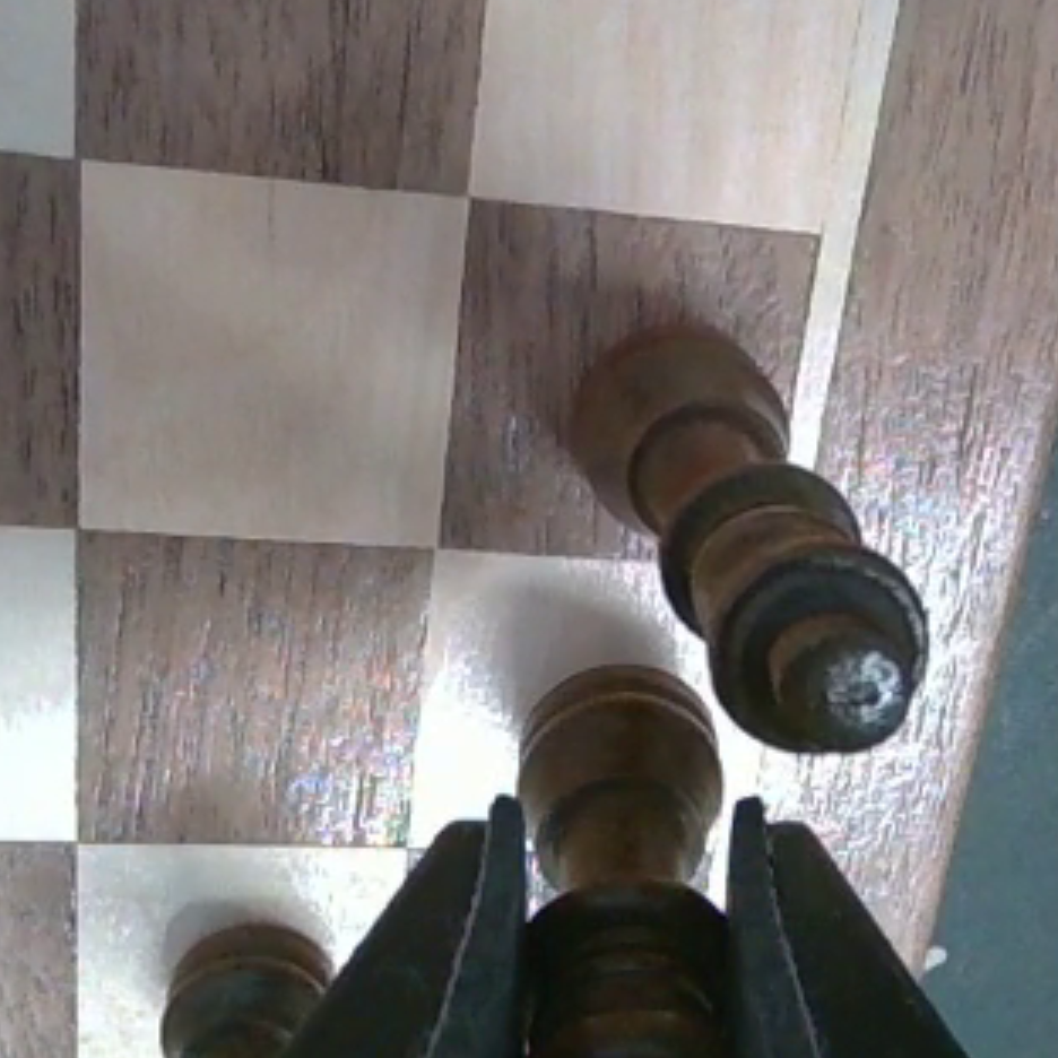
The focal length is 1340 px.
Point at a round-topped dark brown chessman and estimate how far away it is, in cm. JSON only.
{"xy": [812, 625], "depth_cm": 7.2}
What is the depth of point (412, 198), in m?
0.11
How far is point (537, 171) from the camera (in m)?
0.11
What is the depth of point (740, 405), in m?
0.10
